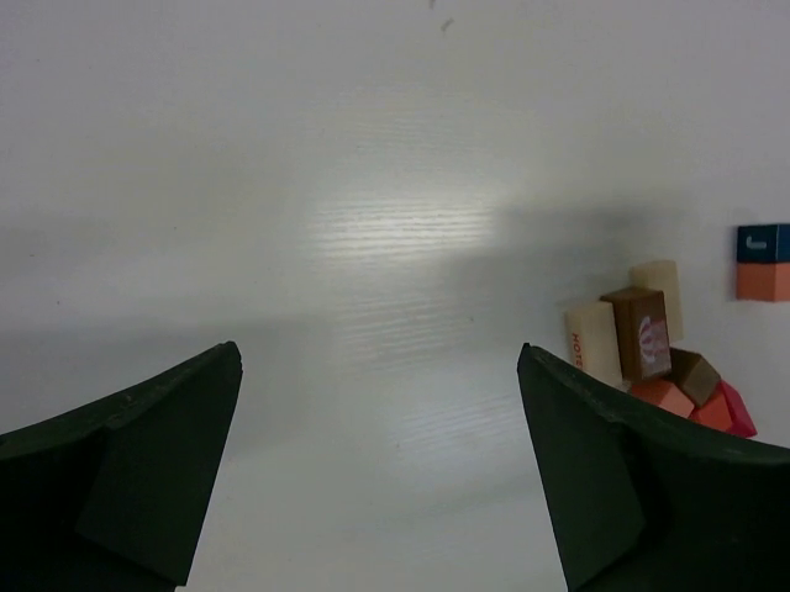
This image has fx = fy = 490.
(1) Which direction, right or left, do you sweep the small brown cube at <640, 313> to get it farther from the gripper, as the camera sees it? Format: JSON
Solution: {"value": "right"}
(2) If the small brown cube at <640, 313> must leave the photo by the nearest side, which way does it travel, left or right? Format: JSON
Solution: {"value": "right"}
(3) Should a person facing the camera turn right to look at the pale block at <590, 329>? Format: JSON
Solution: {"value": "no"}
(4) If I widen the canvas only on the side where the pale block at <590, 329> lies relative to the gripper, do I extend the left or right edge? Format: JSON
Solution: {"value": "right"}
